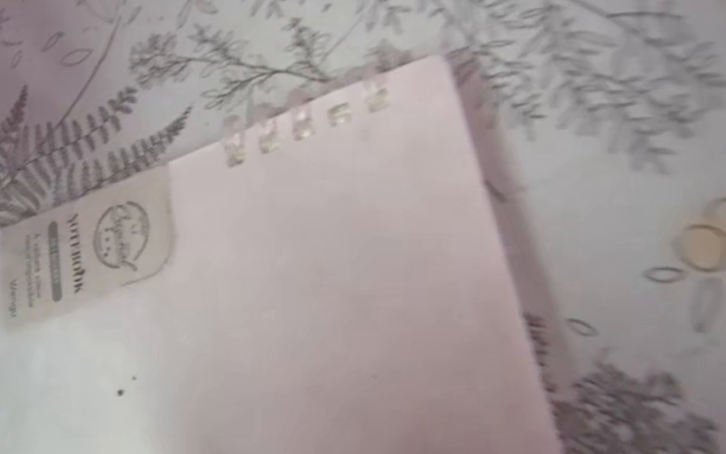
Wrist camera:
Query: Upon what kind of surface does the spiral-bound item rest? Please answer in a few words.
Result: A surface with a plant pattern
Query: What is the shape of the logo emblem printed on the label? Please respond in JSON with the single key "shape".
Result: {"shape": "circular"}
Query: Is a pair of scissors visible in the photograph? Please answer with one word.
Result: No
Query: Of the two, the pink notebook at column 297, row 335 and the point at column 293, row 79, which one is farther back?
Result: the point at column 293, row 79
